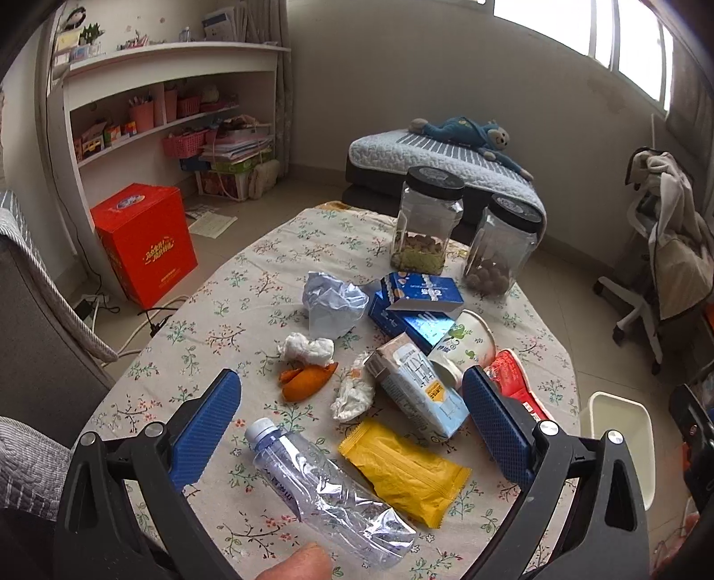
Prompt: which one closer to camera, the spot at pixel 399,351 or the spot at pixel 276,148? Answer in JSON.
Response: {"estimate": "spot at pixel 399,351"}

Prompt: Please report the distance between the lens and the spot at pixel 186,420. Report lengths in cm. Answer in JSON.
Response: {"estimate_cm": 7.1}

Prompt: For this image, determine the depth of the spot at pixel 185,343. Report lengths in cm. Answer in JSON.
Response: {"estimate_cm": 31.3}

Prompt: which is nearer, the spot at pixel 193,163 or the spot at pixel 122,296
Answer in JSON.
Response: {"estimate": "spot at pixel 122,296"}

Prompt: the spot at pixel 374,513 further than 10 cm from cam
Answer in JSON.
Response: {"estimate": true}

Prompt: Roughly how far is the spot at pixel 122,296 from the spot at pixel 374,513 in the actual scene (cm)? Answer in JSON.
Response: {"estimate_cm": 91.4}

